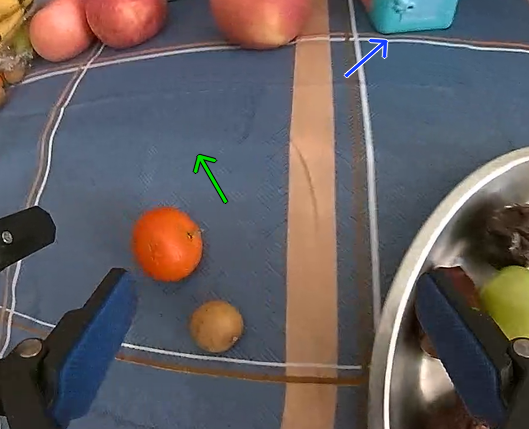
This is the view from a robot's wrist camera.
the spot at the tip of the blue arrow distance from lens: 23.5 centimeters
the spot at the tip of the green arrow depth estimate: 21.8 centimeters
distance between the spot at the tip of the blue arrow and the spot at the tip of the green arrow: 16.0 centimeters
